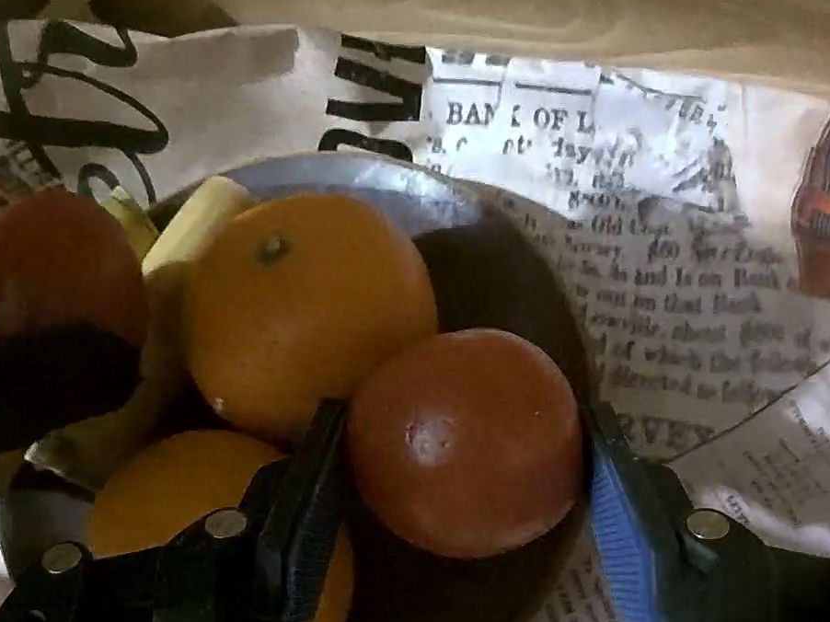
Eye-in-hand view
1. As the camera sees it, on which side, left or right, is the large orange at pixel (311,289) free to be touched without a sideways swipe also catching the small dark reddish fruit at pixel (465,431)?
Left
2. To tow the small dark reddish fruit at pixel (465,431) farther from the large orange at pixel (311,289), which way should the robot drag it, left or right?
Right
